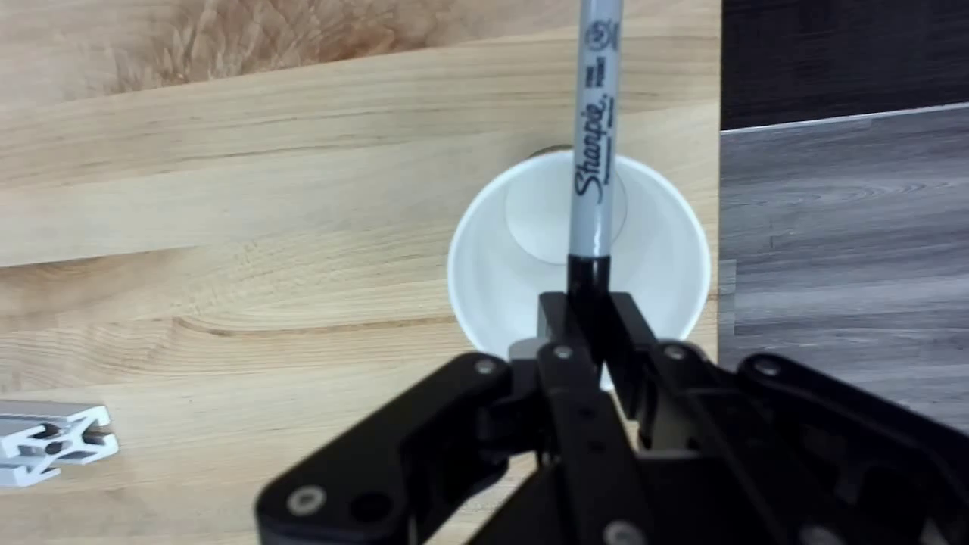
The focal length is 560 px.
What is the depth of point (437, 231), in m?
0.30
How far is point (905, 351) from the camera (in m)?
1.21
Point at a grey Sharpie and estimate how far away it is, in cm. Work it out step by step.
Position in the image: (594, 136)
Endpoints: (574, 146), (615, 148)
Size in the image = sqrt((615 - 574)^2 + (148 - 146)^2) = 41 px
Physical size ≈ 1.2 cm
Distance = focal length * physical size / size in the image = 560 * 1.2 / 41 = 16.4 cm
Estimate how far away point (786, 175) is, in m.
1.10
